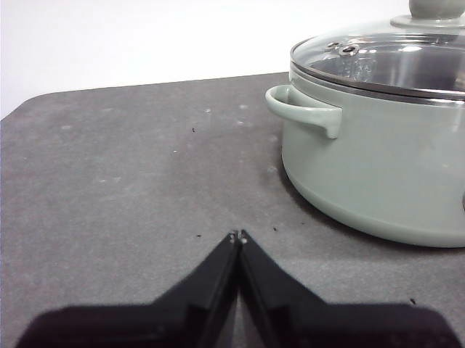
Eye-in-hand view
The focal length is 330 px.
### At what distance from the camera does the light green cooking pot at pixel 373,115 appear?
9.0 inches.

